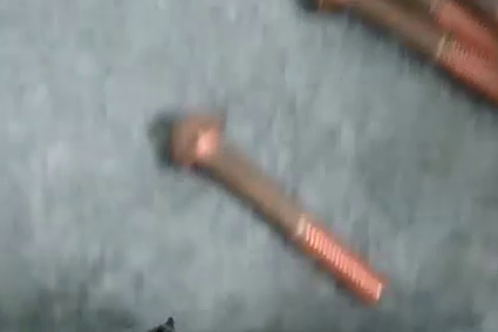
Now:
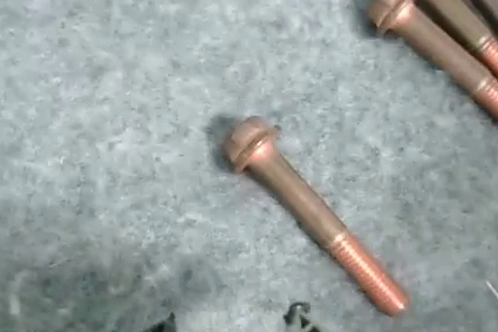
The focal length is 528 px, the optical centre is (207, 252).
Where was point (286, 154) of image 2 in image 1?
[236, 144]
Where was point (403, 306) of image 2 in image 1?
[382, 291]
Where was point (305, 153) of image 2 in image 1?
[257, 141]
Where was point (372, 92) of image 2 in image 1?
[322, 70]
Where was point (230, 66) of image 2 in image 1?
[167, 59]
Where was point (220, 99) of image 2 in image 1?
[160, 93]
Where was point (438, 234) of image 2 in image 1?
[412, 210]
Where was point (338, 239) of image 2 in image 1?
[302, 229]
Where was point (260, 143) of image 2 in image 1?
[204, 134]
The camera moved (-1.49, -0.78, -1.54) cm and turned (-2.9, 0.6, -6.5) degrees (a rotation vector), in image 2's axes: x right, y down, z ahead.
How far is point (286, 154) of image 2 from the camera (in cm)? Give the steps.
Same point in image 1: (236, 144)
Lens distortion: small
With the camera's turn undone = (236, 144) rotated by (2.9, -0.6, 6.5) degrees = (244, 120)
Parallax in x = 244 - 286 = -42 px
Pixels from centre = 244 - 207 = 37 px
Depth = (focal length * move right - pixels from centre * move ahead) / parallax = (528 * (-1.49) - 37 * (-1.54)) / (-42) = (-786.72 - (-56.98)) / (-42) = -729.74 / (-42) = 17.4 cm
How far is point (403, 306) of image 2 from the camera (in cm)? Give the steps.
Same point in image 1: (382, 291)
Lens distortion: small
With the camera's turn undone = (382, 291) rotated by (2.9, -0.6, 6.5) degrees = (371, 283)
Parallax in x = 371 - 403 = -32 px
Pixels from centre = 371 - 207 = 164 px
Depth = (focal length * move right - pixels from centre * move ahead) / parallax = (528 * (-1.49) - 164 * (-1.54)) / (-32) = (-786.72 - (-252.56)) / (-32) = -534.16 / (-32) = 16.7 cm
